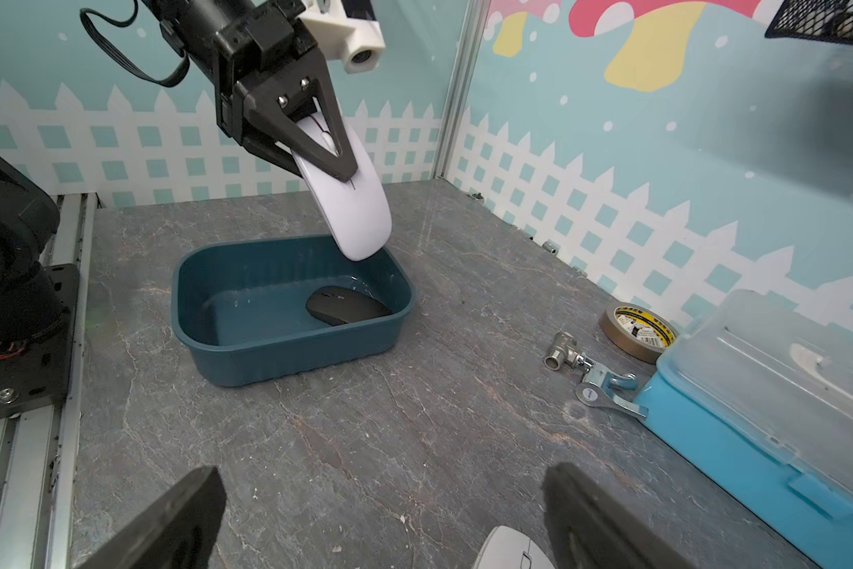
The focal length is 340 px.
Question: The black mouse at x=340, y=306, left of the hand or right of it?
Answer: left

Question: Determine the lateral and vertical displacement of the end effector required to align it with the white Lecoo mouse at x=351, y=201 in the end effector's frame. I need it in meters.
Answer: left 0.027 meters / up 0.031 meters

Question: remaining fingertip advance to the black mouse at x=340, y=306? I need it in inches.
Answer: 12.1 inches

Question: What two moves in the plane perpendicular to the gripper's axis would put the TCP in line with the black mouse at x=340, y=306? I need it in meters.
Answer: left 0.055 meters / down 0.108 meters

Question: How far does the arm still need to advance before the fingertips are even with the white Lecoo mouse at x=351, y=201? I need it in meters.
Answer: 0.207 meters

